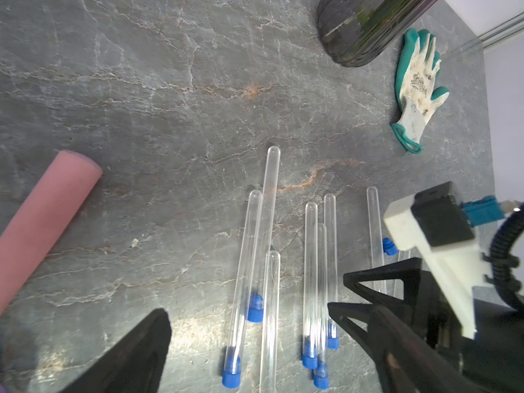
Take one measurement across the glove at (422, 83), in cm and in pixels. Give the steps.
Actual size ≈ 20.8 cm
Edge pixels: (416, 153), (427, 30)
Size in the image = √((427 - 416)² + (153 - 30)²) = 123 px
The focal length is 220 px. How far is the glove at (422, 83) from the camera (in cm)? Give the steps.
Distance = focal length × actual size / size in the image = 220 × 20.8 / 123 = 37.2 cm
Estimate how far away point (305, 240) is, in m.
0.251
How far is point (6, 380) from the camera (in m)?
0.134
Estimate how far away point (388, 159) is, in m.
0.343
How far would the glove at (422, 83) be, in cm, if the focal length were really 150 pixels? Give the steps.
Distance = focal length × actual size / size in the image = 150 × 20.8 / 123 = 25.4 cm
